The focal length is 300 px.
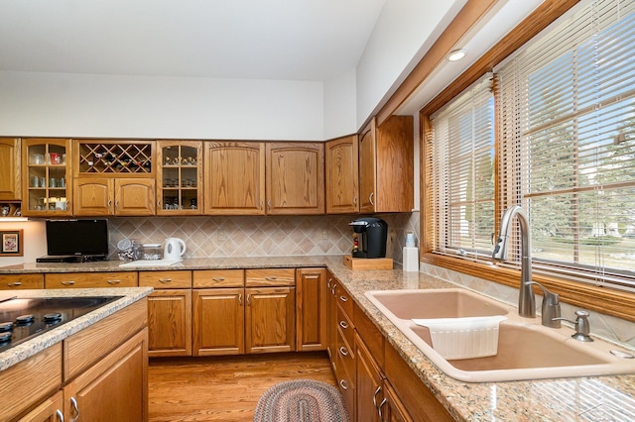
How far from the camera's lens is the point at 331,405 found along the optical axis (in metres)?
1.99

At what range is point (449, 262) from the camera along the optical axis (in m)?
1.74

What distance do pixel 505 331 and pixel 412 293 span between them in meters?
0.49

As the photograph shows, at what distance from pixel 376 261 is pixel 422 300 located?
0.76 meters

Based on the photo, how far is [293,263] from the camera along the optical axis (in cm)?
270

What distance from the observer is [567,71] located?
3.53 feet

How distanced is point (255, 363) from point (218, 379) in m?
0.36

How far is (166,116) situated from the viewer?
2922 mm

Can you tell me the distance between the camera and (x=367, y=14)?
201 centimetres

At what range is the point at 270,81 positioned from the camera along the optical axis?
3.05 metres

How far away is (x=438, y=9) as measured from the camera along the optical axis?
1.20 m

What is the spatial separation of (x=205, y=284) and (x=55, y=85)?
8.03 ft

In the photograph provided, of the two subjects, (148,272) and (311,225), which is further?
(311,225)

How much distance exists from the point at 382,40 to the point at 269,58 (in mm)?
1122

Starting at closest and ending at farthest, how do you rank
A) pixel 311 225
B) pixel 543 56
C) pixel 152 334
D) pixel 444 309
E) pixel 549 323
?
pixel 549 323
pixel 543 56
pixel 444 309
pixel 152 334
pixel 311 225

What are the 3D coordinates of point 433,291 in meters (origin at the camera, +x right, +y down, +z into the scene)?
(0.60, 0.42, 1.53)

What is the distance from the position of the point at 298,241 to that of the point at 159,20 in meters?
2.21

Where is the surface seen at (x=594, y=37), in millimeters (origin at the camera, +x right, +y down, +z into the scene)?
(904, -567, 962)

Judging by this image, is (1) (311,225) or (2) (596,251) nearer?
(2) (596,251)

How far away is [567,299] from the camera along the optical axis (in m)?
0.99

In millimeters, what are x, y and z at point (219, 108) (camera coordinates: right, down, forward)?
(-987, -1037, 2982)

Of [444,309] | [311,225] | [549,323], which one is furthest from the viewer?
[311,225]

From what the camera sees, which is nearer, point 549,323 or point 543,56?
point 549,323
